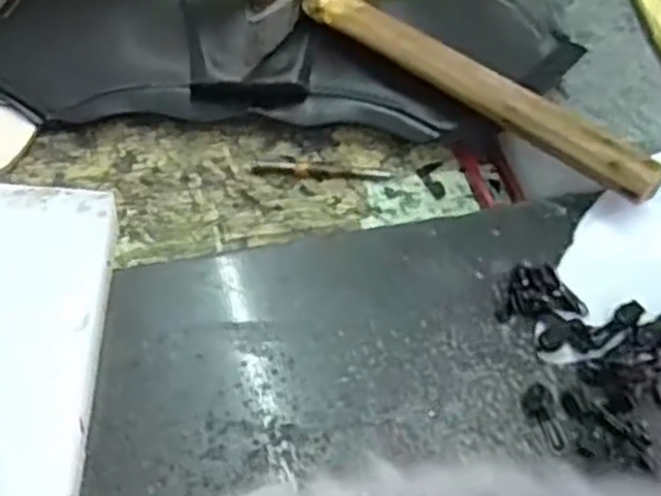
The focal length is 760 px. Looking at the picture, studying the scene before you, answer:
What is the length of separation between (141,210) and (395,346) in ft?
0.48

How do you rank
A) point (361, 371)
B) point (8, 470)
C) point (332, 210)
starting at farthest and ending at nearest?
point (332, 210), point (361, 371), point (8, 470)

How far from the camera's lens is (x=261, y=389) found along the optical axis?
0.32m

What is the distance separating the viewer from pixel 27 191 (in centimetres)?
31.5

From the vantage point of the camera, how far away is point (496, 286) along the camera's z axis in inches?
14.07

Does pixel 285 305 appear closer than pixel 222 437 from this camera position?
No

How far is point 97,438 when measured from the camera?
293 mm

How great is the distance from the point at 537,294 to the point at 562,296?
0.035 feet

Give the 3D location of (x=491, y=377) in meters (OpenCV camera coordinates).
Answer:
(0.068, 0.056, 0.335)

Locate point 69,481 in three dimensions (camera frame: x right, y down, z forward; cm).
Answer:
(-9.4, 8.5, 26.2)

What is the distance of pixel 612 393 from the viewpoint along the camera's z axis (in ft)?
1.09

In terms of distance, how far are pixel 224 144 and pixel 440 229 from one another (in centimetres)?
12.7

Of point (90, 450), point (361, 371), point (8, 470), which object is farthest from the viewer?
point (361, 371)

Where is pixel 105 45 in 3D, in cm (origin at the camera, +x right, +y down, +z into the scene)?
(-12.8, -11.5, 43.0)

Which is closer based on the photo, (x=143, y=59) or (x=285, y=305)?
(x=285, y=305)

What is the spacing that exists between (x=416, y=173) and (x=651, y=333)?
14.1cm

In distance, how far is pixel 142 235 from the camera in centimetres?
37.6

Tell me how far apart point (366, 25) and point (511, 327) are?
7.17 inches

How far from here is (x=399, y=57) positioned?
420mm

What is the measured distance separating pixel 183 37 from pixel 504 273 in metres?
0.22

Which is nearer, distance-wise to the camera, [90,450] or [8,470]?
[8,470]

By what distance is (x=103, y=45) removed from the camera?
0.43 meters

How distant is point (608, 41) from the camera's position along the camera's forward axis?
450 millimetres
